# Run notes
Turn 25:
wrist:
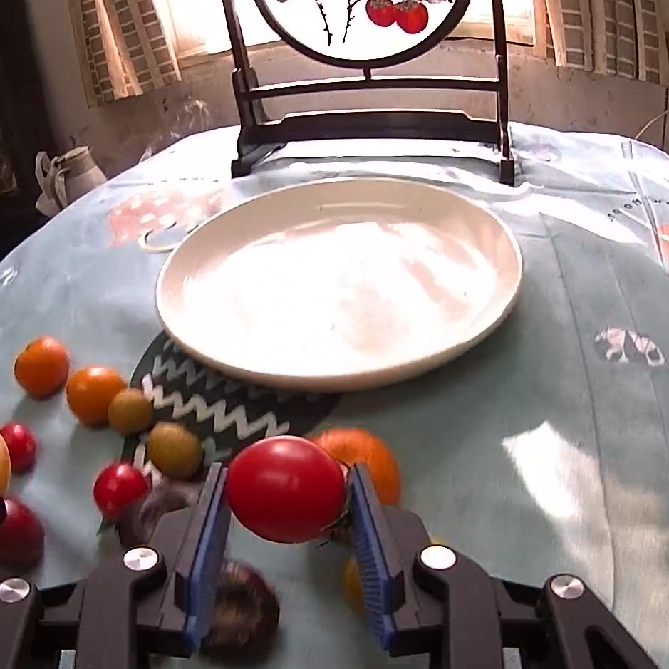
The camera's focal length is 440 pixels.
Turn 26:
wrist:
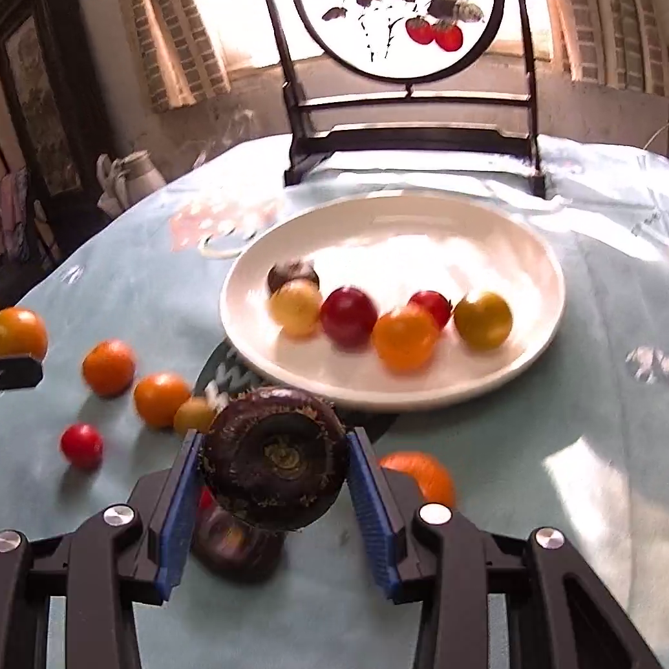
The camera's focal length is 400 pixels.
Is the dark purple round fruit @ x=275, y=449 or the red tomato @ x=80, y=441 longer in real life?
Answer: The dark purple round fruit
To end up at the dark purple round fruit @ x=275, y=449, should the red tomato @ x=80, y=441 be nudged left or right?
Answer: Right
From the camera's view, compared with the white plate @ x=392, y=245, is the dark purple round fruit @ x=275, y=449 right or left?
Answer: Left
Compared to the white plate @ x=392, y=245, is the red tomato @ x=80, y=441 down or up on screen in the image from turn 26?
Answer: Down
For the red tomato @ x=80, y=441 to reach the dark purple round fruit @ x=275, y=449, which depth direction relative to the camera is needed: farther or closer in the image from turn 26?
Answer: Closer
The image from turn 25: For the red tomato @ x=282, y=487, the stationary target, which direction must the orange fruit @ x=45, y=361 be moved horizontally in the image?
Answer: Right
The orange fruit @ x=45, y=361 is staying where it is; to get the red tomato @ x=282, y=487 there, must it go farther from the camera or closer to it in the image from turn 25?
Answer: Farther
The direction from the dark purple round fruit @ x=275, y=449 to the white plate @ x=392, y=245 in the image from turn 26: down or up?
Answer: Up
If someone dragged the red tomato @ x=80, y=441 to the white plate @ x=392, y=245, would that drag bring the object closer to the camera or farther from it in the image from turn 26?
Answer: Farther
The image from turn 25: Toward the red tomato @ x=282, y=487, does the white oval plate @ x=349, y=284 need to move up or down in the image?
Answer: Down
